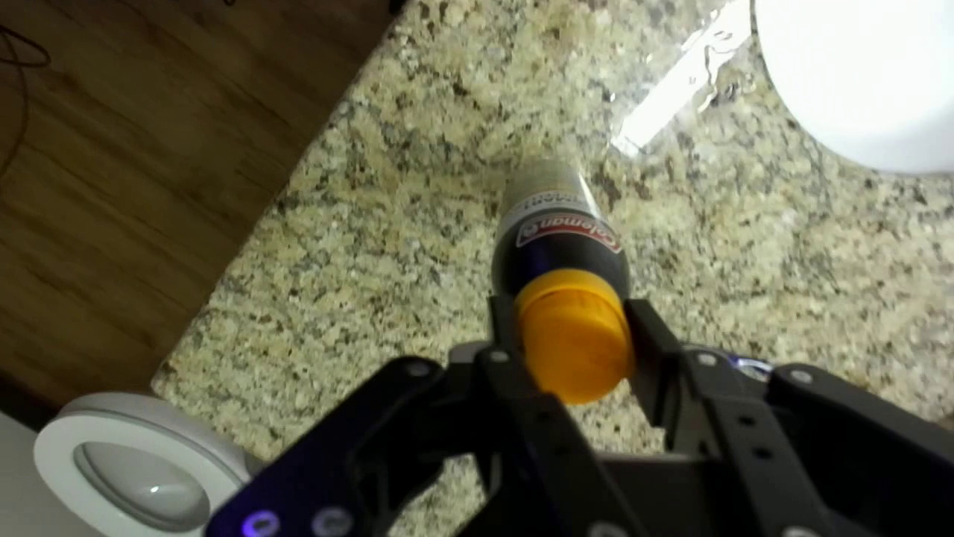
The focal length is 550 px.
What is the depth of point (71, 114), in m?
1.26
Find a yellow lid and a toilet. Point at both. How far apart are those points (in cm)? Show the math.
Yellow lid: pixel (571, 319), depth ≈ 14.3 cm
Toilet: pixel (140, 468), depth ≈ 122.3 cm
Gap across the image ≈ 88.6 cm
Depth gap = 122.3 - 14.3 = 108.0 cm
Distance = √(gap across the image² + depth gap²) = √(88.6² + 108.0²) = 139.7 cm
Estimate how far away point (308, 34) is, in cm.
117.9
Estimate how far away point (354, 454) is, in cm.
9.2
